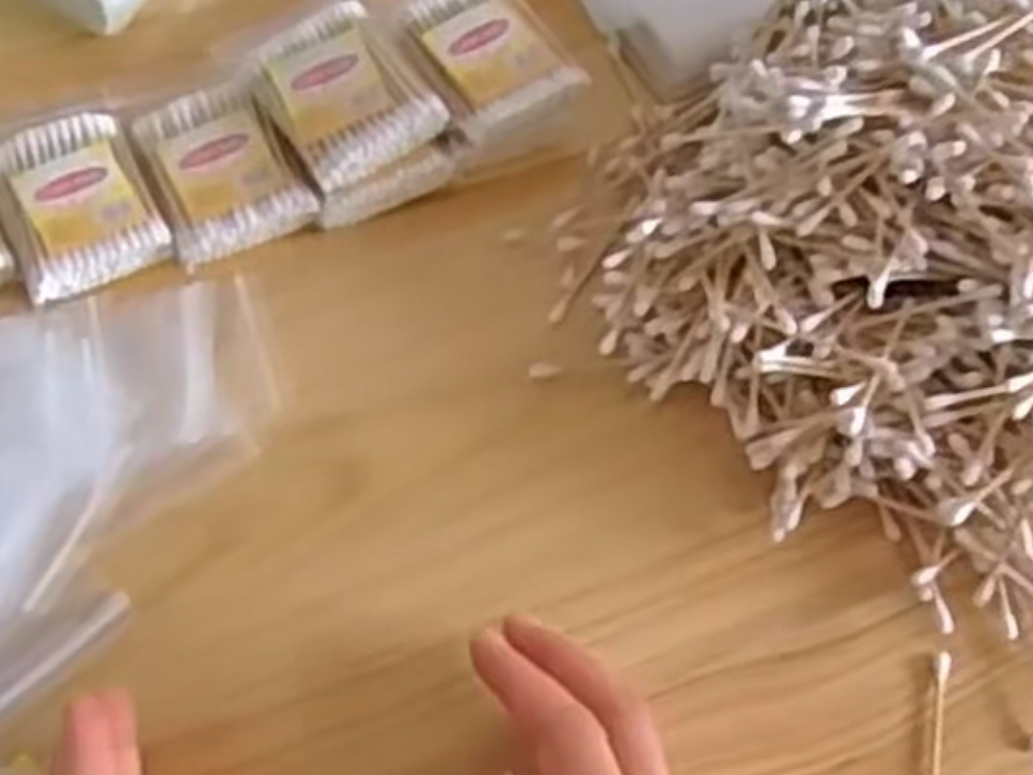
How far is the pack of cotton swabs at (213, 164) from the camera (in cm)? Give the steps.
Edge pixels: (193, 90), (256, 249)
Real size ~ 6.8 cm
Apparent size = sqrt((256 - 193)**2 + (249 - 90)**2) = 171 px
Focal length ~ 1420 px
Distance from the camera = focal length * real size / apparent size = 1420 * 6.8 / 171 = 56.5 cm
